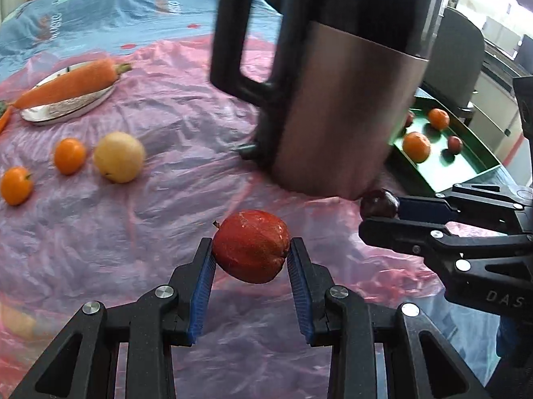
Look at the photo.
Q: Is the width of the small red apple seen at (251, 243) above 5 cm? Reply YES or NO.
A: NO
Q: Who is nearer to the camera, the green tray or the orange seen at (70, 155)?
A: the orange
Q: For this image, determine the depth of the small red apple seen at (251, 243).
A: 10.1 cm
